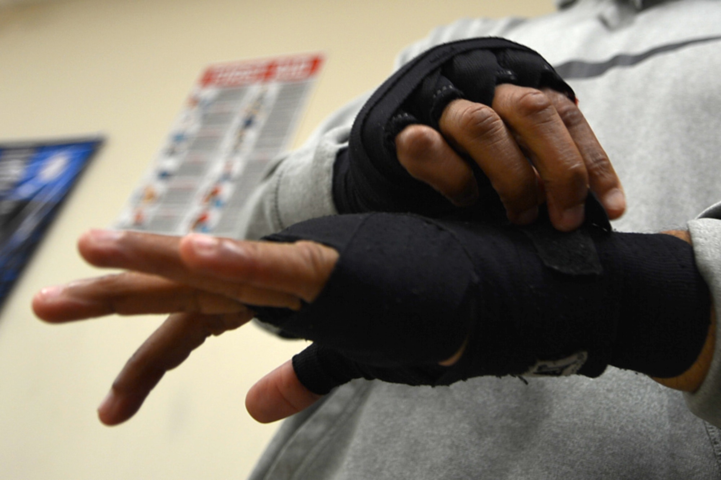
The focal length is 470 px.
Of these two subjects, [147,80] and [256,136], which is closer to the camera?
[256,136]

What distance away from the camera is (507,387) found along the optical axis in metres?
0.46

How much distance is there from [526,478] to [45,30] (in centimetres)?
209

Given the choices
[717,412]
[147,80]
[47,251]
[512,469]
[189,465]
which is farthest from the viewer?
[147,80]

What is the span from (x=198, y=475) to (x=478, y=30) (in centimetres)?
90

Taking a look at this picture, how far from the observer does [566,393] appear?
1.41 feet

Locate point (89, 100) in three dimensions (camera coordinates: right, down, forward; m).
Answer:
(-0.86, -0.44, 1.51)

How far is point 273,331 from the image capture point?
0.57 meters

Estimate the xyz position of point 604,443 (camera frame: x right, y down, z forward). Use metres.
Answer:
(0.21, 0.17, 0.40)

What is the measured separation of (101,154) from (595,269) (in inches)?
54.7

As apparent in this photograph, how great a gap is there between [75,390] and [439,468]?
2.81 ft

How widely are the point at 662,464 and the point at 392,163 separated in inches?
13.0

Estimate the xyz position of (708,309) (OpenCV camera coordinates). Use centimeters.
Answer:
(24, 5, 33)

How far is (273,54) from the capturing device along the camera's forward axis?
1.37 m

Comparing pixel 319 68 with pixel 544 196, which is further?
pixel 319 68

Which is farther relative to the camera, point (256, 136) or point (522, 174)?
point (256, 136)

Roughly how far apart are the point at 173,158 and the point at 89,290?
110 cm

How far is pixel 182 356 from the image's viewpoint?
34 centimetres

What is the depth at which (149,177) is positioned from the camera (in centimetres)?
125

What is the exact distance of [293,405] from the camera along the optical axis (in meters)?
0.39

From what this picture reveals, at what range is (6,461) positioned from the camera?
0.94 m

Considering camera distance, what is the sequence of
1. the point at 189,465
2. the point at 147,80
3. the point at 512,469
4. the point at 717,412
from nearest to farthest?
1. the point at 717,412
2. the point at 512,469
3. the point at 189,465
4. the point at 147,80

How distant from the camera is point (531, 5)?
1.17 meters
